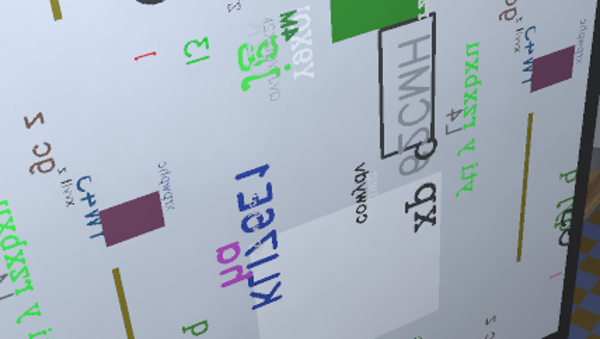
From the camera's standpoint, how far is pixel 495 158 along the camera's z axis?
433 mm

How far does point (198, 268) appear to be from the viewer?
0.38 meters

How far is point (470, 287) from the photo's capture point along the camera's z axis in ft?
1.55

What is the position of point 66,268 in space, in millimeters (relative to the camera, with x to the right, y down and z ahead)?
(-84, 36, 353)

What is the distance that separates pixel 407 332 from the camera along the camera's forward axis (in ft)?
1.54

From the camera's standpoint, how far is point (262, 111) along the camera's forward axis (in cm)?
35.8

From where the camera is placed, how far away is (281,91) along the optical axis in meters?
0.36

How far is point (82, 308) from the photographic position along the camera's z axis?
367mm

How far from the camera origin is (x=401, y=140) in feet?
1.31

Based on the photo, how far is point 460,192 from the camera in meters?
0.43
